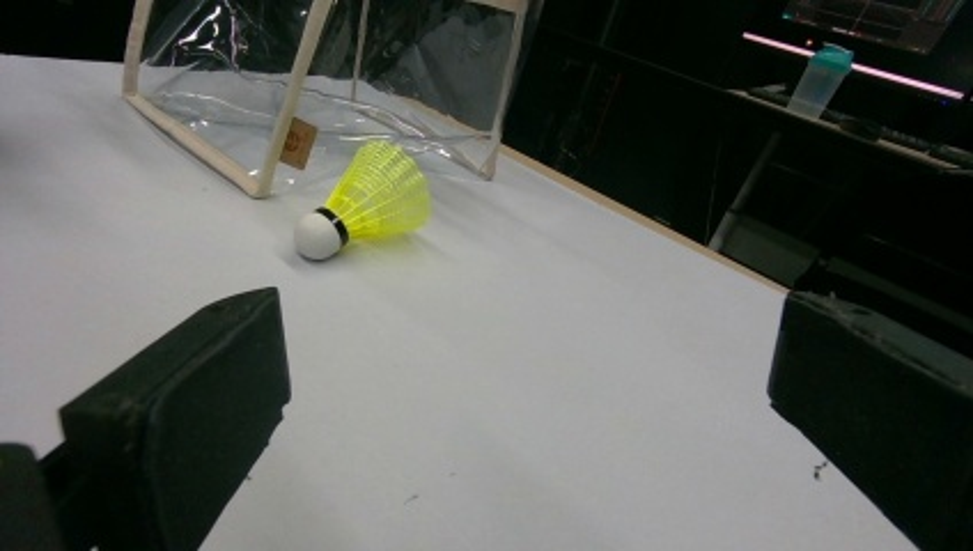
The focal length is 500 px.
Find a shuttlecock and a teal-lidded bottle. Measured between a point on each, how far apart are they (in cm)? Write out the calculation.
Shuttlecock: at (363, 203), depth ≈ 29.5 cm
Teal-lidded bottle: at (824, 76), depth ≈ 113.1 cm
Offset across the image ≈ 94.2 cm
Depth offset = 113.1 − 29.5 = 83.6 cm
Distance = √(offset across the image² + depth offset²) = √(94.2² + 83.6²) = 125.9 cm
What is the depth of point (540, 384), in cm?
25.0
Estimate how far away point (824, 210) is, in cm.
147.9
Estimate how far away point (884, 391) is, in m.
0.067
